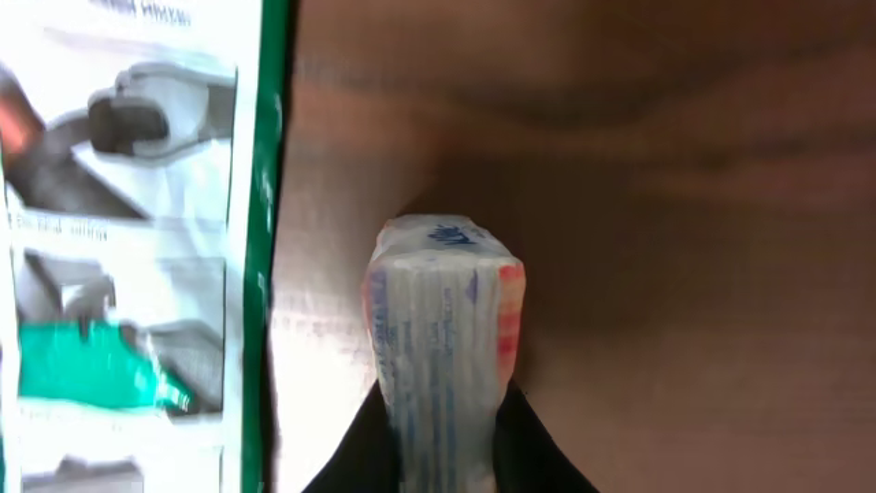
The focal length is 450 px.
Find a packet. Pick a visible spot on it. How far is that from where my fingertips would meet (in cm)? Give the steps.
Where the fingertips would meet: pixel (433, 407), depth ≈ 9.5 cm
Packet: pixel (441, 329), depth ≈ 7.2 cm
Ahead = object depth − fingertip depth = 7.2 − 9.5 = -2.3 cm
Right of the fingertips ≈ 0.1 cm
Down from the fingertips ≈ -2.1 cm
Straight-line distance = √(ahead² + right² + down²) = √((-2.3)² + 0.1² + (-2.1)²) = 3.1 cm
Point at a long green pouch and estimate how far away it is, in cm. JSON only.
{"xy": [123, 206], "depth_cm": 9.7}
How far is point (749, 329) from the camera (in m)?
0.123
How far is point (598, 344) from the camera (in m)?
0.122
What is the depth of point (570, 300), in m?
0.120
